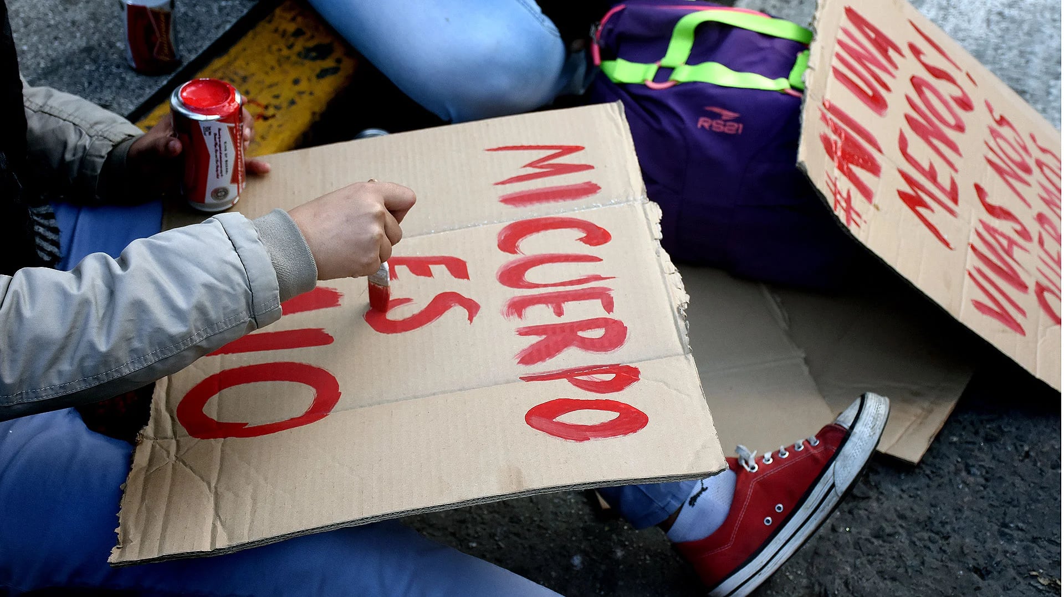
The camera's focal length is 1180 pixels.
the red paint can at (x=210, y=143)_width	2.2 in
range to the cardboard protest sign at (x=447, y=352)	39.8 in
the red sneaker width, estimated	4.4 in
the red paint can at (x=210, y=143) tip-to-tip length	4.8 in
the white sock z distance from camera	46.3 in
